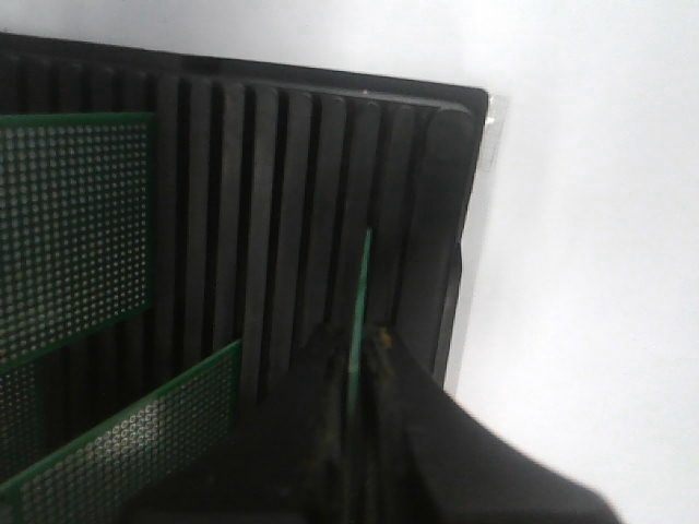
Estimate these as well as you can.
For the log: distance between point <292, 260> and point <262, 464>, in cm? Roughly is fine. Return JSON. Answer: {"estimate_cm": 10}
Can you tell how much farther the camera is from point <624, 405> than from point <262, 464>, in cm? Roughly is fine. Return JSON. Answer: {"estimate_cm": 13}
Distance from point <79, 370> to point <624, 405>, in cm? Roughly is fine. Return JSON. Answer: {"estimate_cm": 18}
How long would a straight line from point <174, 107> to point <188, 286> be, in cm? Roughly is fine. Return JSON. Answer: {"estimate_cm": 5}
Estimate the camera's range to point <174, 107>. Report lengths in cm. Roughly is fine. Return JSON. Answer: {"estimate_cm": 15}
